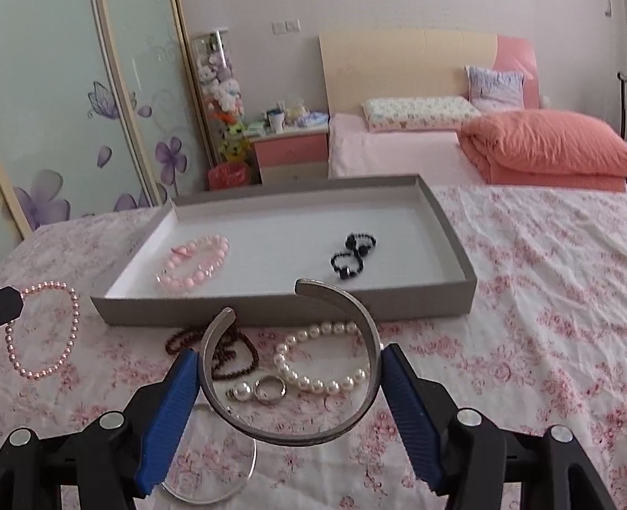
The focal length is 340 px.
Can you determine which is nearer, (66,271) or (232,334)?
(232,334)

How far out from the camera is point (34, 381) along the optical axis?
217 millimetres

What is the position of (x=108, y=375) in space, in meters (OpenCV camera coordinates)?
(-0.164, 0.097, 0.225)

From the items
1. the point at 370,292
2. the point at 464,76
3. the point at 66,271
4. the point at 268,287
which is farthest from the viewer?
the point at 464,76

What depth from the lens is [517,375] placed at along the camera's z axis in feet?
0.616

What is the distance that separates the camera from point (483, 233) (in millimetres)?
330

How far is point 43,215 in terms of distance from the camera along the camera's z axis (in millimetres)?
887

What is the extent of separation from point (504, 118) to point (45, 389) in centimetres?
144.8

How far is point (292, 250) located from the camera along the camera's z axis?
13.39 inches

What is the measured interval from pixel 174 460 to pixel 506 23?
2619 millimetres

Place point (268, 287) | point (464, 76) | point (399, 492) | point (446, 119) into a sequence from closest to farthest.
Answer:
point (399, 492), point (268, 287), point (446, 119), point (464, 76)

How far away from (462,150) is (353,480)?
4.978ft

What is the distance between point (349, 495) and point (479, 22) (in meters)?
2.481

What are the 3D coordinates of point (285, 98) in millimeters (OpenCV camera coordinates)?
(-173, -1035, 2074)

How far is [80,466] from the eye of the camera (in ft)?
0.164

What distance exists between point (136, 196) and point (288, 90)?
1.200 metres

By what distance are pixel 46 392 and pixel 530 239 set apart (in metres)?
0.490

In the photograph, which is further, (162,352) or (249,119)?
(249,119)

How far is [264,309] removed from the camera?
0.244 meters

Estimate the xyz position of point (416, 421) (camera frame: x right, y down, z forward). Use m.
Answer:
(0.028, 0.044, 0.080)

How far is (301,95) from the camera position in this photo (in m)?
2.056

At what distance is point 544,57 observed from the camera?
1.677 meters

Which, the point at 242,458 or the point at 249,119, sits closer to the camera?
the point at 242,458
